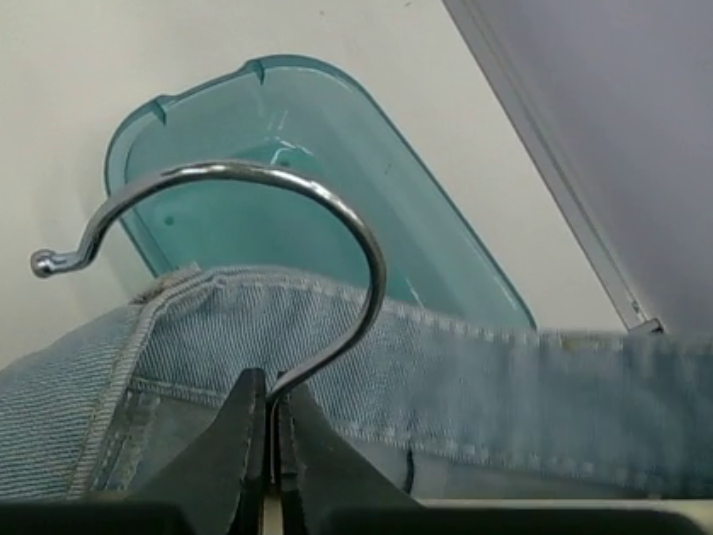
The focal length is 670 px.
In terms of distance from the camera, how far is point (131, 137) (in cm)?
50.0

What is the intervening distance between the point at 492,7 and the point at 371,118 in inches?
14.24

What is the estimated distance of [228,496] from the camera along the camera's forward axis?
0.254 feet

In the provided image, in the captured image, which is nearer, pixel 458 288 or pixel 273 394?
pixel 273 394

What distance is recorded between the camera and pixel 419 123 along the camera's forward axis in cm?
72.1

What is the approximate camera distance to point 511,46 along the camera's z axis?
2.786ft

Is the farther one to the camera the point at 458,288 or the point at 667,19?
the point at 667,19

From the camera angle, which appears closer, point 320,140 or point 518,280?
point 320,140

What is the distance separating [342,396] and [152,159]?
0.39 metres

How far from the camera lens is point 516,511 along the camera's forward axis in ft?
0.12

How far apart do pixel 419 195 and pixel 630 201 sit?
0.31 m

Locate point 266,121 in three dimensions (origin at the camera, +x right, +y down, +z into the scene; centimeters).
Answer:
(-8.3, -13.1, 60.4)

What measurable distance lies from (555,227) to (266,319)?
0.60m

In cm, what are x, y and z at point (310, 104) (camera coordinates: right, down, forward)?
(-4.3, -14.6, 60.8)

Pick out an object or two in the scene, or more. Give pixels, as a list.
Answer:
- polished wire hook (235, 169)

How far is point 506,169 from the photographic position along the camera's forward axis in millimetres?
743

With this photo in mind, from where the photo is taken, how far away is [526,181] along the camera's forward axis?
0.75 metres

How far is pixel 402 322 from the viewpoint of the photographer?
7.92 inches
